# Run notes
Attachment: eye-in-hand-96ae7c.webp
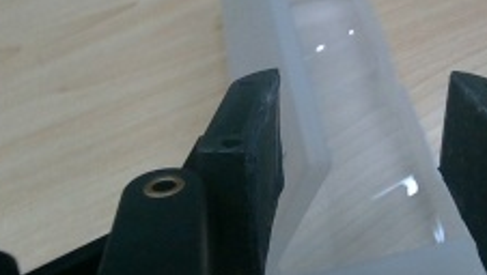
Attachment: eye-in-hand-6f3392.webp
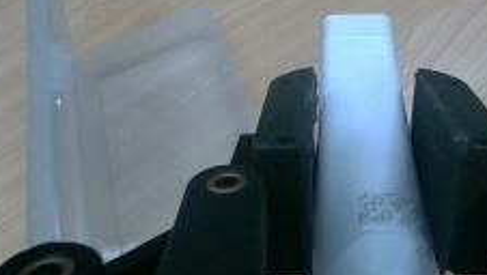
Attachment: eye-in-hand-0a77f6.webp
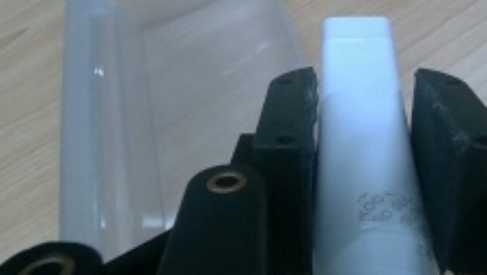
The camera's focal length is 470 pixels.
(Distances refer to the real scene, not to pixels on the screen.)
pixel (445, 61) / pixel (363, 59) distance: 7 centimetres
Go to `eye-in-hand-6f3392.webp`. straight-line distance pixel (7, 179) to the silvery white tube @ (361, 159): 20 centimetres
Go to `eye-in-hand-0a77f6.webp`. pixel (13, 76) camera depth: 25 centimetres
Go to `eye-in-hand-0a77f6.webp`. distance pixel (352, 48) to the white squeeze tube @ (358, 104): 3 centimetres
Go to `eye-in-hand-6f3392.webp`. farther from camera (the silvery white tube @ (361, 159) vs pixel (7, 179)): pixel (7, 179)
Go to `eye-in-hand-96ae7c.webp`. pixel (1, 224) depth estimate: 23 centimetres
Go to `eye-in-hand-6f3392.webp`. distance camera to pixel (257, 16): 26 centimetres
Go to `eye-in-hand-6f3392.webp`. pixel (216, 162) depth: 21 centimetres
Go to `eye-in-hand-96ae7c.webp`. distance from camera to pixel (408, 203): 19 centimetres
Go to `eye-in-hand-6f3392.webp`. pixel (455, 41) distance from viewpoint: 21 centimetres
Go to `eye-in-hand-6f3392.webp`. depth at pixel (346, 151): 9 centimetres
